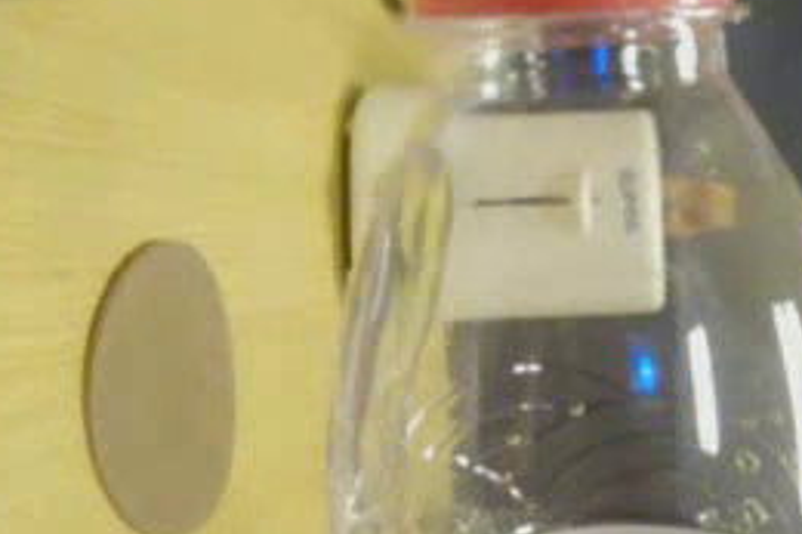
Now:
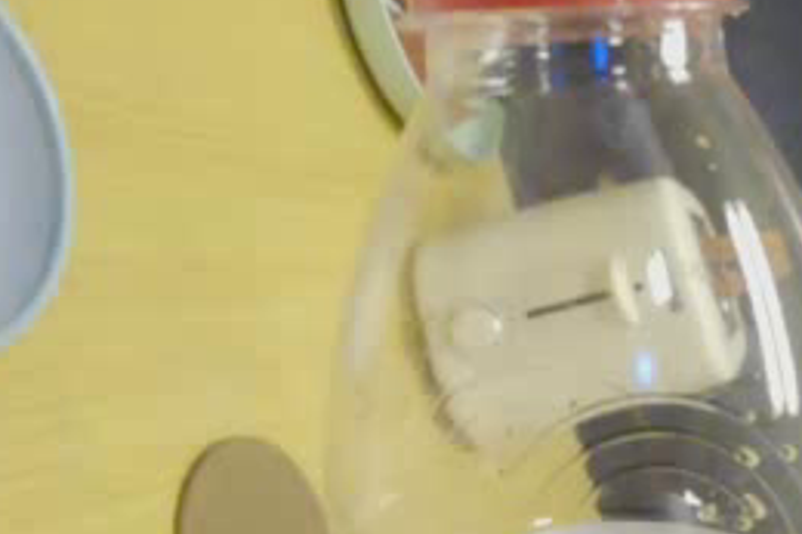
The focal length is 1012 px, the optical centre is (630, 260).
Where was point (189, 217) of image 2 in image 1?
[173, 6]
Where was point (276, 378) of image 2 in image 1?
[207, 202]
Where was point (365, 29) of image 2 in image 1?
out of view
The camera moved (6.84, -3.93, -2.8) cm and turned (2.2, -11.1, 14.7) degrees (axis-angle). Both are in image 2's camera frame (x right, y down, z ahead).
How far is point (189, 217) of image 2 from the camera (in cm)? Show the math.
In image 1: (173, 6)
Lens distortion: too large to triangulate
Depth by eye ≈ 43.2 cm
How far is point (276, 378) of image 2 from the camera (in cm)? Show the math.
In image 1: (207, 202)
Lens distortion: too large to triangulate
Depth by eye ≈ 44.7 cm
